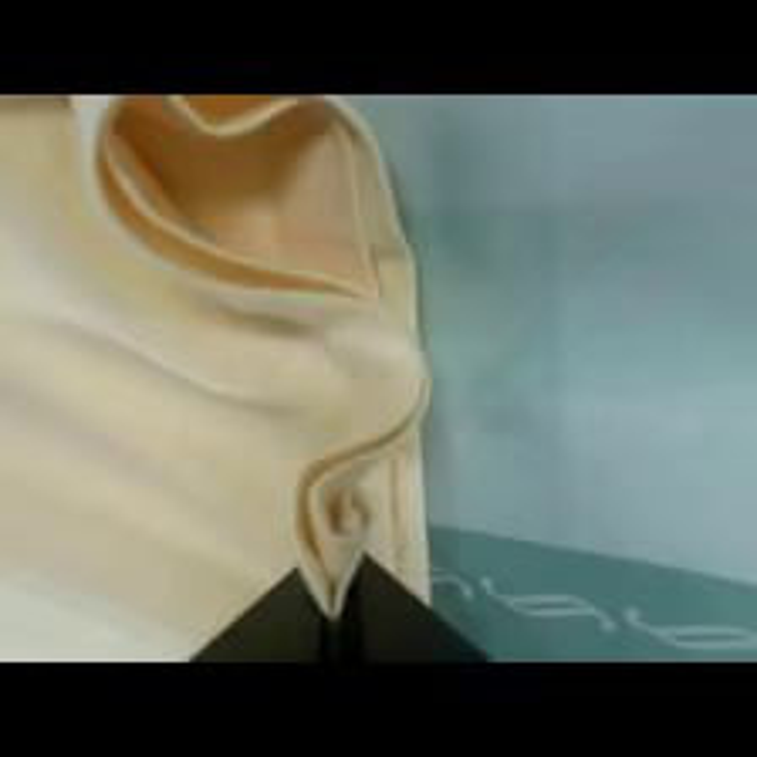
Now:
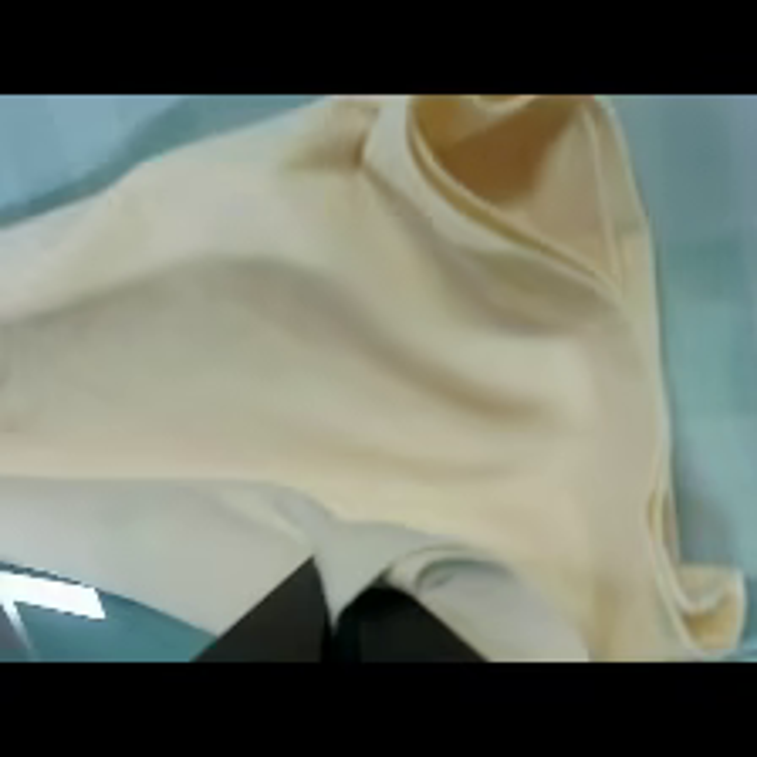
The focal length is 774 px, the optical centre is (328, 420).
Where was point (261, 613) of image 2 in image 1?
on the gripper
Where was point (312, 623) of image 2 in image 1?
on the gripper
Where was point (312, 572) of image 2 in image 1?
on the gripper
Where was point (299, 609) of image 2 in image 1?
on the gripper
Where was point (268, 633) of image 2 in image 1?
on the gripper
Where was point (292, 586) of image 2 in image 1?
on the gripper
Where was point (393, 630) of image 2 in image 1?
on the gripper
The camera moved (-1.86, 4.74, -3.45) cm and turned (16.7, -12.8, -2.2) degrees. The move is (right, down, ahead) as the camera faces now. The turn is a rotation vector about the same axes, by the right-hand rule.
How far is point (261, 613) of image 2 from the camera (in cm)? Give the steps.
Match in image 1: it moves with the camera, so can't triangulate
Estimated depth ~ 15.0 cm
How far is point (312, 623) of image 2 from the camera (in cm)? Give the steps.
Match in image 1: it moves with the camera, so can't triangulate
Estimated depth ~ 14.8 cm
